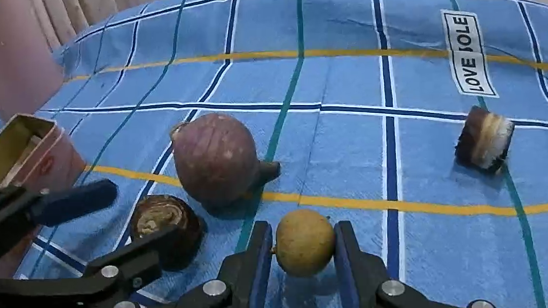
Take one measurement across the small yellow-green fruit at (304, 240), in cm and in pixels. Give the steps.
Physical size ≈ 2.6 cm
Edge pixels: (298, 277), (310, 209)
Size in the image = sqrt((310 - 298)^2 + (277 - 209)^2) = 69 px
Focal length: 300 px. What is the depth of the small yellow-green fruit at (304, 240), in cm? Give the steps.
Distance = focal length * physical size / size in the image = 300 * 2.6 / 69 = 11.3 cm
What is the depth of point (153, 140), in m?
0.222
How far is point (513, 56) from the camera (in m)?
0.218
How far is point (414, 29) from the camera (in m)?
0.243
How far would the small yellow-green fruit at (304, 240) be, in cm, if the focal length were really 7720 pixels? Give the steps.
Distance = focal length * physical size / size in the image = 7720 * 2.6 / 69 = 290.9 cm
